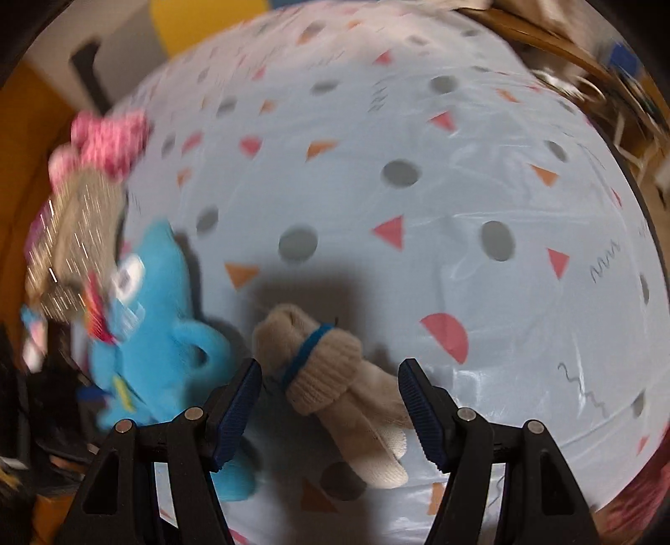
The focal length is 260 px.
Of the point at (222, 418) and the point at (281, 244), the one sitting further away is the point at (281, 244).
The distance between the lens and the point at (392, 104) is 202 mm.
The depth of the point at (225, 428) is 71 mm.
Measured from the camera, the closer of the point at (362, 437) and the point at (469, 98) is the point at (362, 437).
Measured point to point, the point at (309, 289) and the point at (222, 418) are 114 mm apart.
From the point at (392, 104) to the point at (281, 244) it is 183 mm.
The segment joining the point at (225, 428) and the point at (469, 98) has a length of 330 mm.
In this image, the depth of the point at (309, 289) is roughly 175 mm.
